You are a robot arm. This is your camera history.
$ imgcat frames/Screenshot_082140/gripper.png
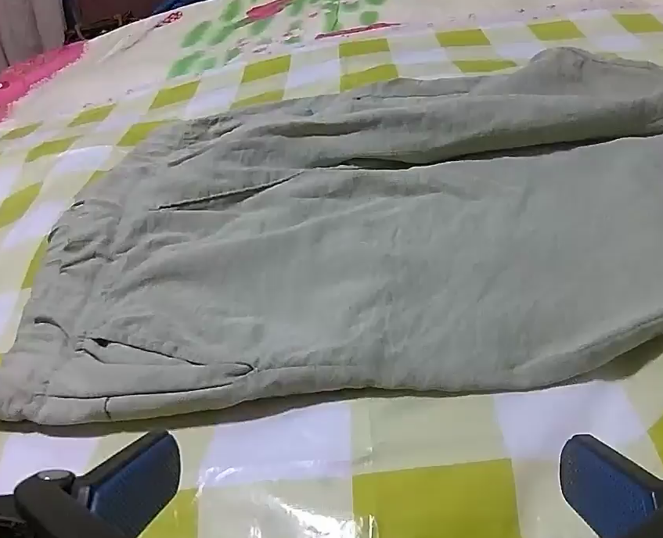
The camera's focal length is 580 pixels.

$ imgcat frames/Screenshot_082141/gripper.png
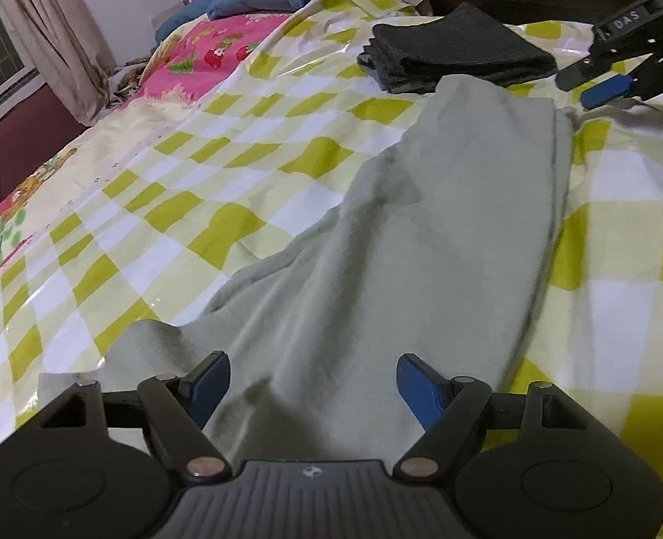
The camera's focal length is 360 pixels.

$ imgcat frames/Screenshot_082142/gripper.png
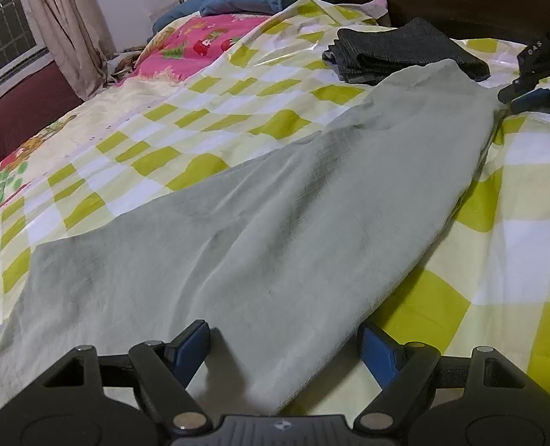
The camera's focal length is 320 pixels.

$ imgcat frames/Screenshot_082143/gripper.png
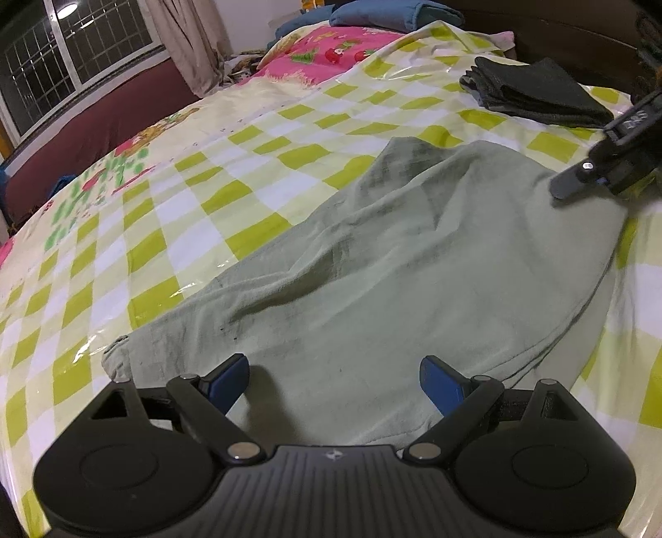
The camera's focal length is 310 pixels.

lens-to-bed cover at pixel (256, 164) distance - 378mm
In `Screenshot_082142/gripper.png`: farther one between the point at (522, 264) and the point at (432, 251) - the point at (432, 251)
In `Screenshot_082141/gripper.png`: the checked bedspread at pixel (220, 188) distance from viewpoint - 356mm
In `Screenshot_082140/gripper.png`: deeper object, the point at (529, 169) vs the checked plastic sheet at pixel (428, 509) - the point at (529, 169)
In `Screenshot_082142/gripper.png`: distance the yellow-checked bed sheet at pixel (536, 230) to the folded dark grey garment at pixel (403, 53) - 368mm
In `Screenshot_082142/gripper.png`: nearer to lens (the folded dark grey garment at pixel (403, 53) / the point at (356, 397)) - the point at (356, 397)
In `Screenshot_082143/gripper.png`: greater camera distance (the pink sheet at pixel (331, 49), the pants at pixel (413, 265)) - the pink sheet
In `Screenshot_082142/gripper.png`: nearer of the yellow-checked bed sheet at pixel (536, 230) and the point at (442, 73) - the yellow-checked bed sheet at pixel (536, 230)
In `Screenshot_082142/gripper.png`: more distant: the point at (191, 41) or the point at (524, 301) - the point at (191, 41)
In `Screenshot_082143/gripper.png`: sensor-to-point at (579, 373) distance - 131mm
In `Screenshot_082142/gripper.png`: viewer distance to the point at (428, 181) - 200mm
